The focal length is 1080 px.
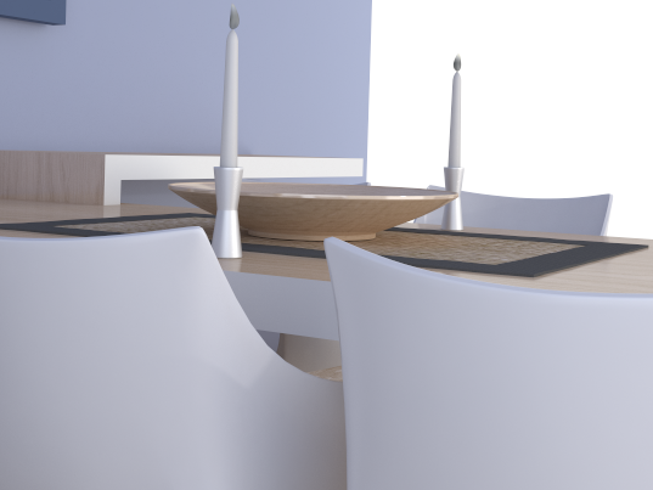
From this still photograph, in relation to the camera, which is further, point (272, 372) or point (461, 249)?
point (461, 249)

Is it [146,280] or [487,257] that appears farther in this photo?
[487,257]

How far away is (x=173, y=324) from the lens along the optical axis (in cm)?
106

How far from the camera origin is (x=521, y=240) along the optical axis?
74.6 inches

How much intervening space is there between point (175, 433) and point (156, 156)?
5.64 ft

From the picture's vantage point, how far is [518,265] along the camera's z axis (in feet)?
4.78

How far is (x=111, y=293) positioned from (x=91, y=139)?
7.25 feet

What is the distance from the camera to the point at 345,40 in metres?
4.45

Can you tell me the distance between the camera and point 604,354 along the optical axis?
2.61 feet

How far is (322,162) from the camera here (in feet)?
11.3

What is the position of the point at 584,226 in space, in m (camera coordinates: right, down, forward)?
(0.56, -0.04, 2.37)

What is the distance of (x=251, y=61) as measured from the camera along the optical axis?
387 centimetres

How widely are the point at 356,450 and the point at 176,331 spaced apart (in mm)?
215

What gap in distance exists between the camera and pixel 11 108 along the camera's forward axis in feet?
9.54

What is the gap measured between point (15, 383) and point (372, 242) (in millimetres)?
763

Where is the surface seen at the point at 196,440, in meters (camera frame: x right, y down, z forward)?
(-0.13, 0.19, 1.09)

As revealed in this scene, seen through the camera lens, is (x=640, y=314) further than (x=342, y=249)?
No

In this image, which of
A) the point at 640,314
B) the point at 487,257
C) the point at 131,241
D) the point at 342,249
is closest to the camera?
the point at 640,314

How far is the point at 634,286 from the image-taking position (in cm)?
130

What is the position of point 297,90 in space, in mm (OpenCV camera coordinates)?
(-113, -599, 4150)

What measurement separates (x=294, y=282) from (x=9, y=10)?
182 centimetres

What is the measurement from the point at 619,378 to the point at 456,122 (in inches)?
53.3

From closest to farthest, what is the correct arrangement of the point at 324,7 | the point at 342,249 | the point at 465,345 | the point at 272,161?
the point at 465,345, the point at 342,249, the point at 272,161, the point at 324,7
